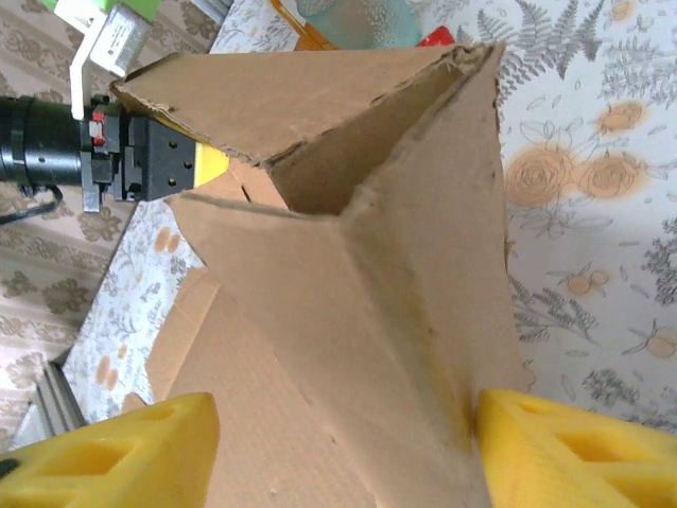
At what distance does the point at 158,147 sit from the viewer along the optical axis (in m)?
0.288

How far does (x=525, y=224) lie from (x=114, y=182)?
0.908ft

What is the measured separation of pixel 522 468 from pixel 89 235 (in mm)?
815

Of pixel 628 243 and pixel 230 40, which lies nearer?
pixel 628 243

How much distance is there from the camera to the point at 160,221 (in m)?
0.617

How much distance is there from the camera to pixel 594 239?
234 mm

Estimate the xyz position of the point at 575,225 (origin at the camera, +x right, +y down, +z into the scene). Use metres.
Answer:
(0.141, -0.017, 0.243)

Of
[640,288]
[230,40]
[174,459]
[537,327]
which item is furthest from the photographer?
[230,40]

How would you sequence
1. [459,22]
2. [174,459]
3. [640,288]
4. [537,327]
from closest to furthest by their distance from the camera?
1. [174,459]
2. [640,288]
3. [537,327]
4. [459,22]

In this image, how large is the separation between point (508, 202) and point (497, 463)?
0.224 meters

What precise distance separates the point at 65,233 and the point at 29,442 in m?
0.347

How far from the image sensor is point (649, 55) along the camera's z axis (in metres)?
0.247

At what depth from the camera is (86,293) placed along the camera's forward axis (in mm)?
750

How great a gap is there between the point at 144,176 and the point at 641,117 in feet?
1.053

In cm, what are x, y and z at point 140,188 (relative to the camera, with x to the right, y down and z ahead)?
(-14.4, -4.8, 30.1)

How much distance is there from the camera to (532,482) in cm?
6.8

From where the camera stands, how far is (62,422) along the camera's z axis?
61.5 centimetres

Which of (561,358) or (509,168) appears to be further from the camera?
(509,168)

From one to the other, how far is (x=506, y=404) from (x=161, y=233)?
1.966 feet

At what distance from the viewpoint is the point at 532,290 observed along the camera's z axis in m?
0.248

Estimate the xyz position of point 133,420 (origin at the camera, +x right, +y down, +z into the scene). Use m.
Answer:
(-0.038, 0.031, 0.076)

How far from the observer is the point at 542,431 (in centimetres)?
6.9

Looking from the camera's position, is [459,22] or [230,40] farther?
[230,40]
